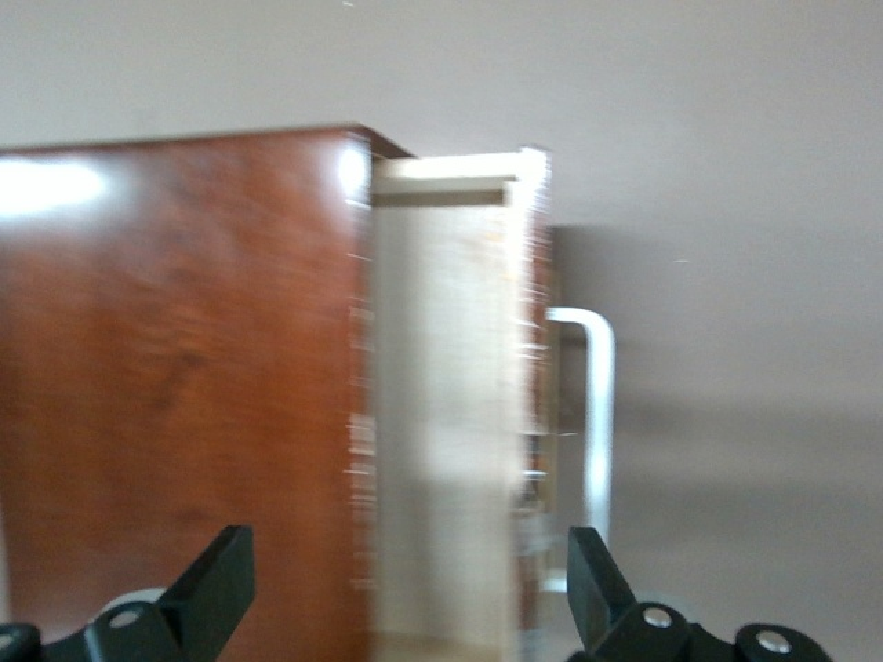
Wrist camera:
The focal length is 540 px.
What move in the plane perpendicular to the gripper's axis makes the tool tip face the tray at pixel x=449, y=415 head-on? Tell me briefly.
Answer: You'd go 1.2 centimeters right and 0.5 centimeters up.
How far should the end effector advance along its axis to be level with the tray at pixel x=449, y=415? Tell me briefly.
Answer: Estimated 14.2 centimeters.
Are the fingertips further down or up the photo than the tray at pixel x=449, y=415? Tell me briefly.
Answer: In the photo, the fingertips appear further down.
